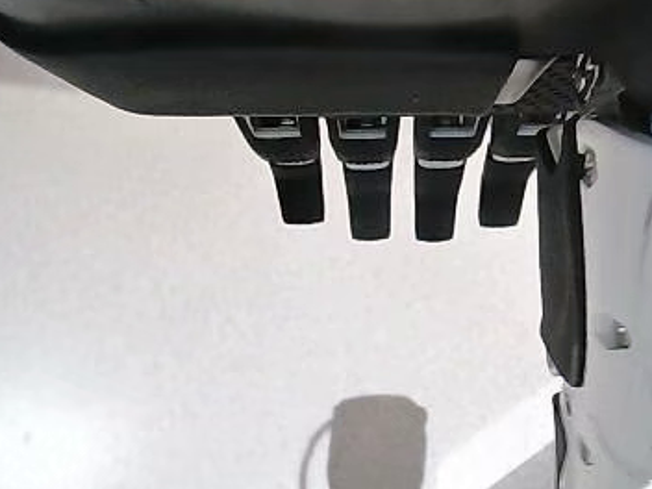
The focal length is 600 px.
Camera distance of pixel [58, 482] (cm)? approx. 56.6 cm
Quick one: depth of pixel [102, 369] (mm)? approx. 618 mm
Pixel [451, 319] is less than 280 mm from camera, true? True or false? false
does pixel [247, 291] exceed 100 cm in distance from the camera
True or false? false
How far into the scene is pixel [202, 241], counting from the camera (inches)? approx. 26.9 in
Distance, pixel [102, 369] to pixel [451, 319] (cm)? approx. 35.2 cm
